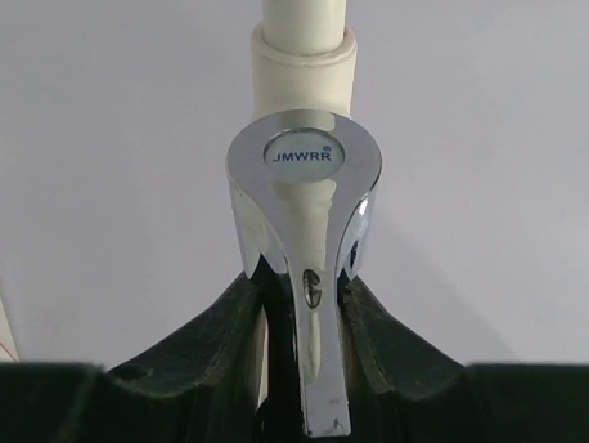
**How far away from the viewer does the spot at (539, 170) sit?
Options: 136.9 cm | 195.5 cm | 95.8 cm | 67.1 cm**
67.1 cm

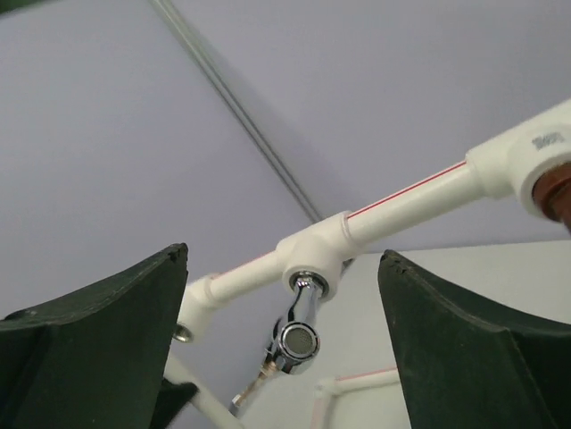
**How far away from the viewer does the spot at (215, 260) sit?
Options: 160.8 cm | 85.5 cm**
85.5 cm

